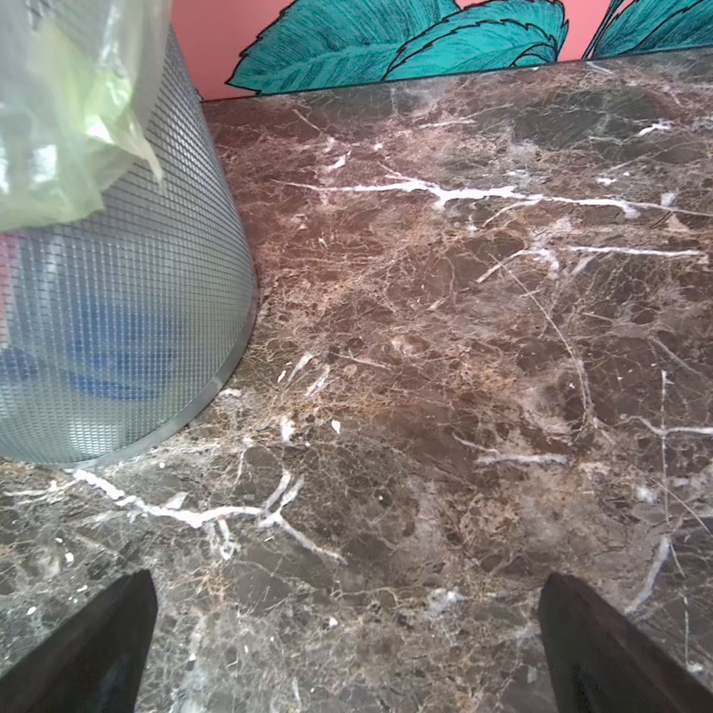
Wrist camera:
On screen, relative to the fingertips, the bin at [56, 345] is higher.
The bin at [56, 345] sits 6.0 inches from the gripper's fingertips.
